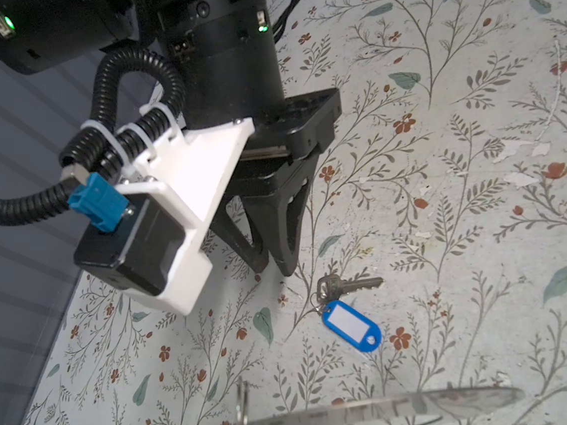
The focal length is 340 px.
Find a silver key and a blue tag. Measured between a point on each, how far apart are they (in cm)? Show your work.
Silver key: pixel (333, 288), depth ≈ 28.2 cm
Blue tag: pixel (343, 319), depth ≈ 26.4 cm
Difference across the image ≈ 2.2 cm
Depth difference = 28.2 - 26.4 = 1.8 cm
Straight-line distance = sqrt(difference across the image^2 + depth difference^2) = sqrt(2.2^2 + 1.8^2) = 2.8 cm
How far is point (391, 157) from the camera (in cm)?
29.6
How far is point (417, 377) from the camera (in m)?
0.224
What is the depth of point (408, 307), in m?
0.244
